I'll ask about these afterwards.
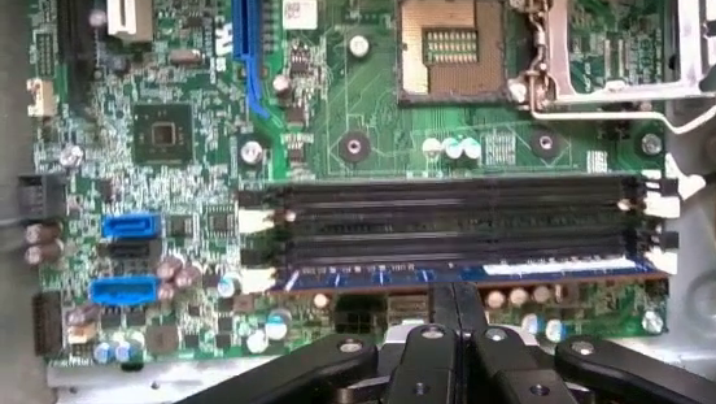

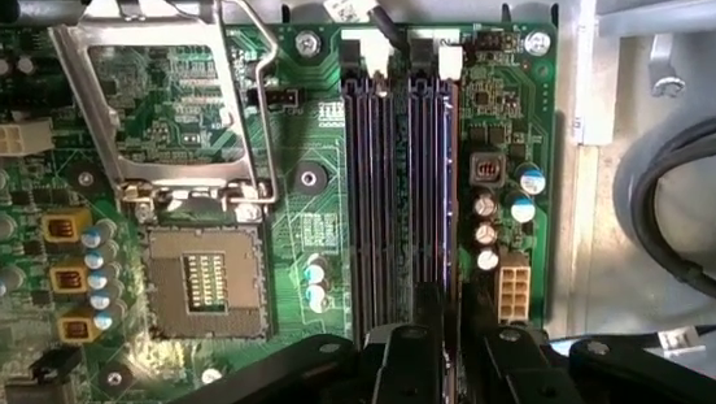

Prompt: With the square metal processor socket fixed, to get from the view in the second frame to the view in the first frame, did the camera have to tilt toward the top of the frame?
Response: No.

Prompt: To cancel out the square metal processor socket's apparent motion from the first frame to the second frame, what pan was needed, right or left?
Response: Left.

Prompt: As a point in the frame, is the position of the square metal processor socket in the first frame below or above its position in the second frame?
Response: Above.

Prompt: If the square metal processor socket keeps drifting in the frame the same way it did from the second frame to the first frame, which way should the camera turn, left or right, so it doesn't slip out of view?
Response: Right.

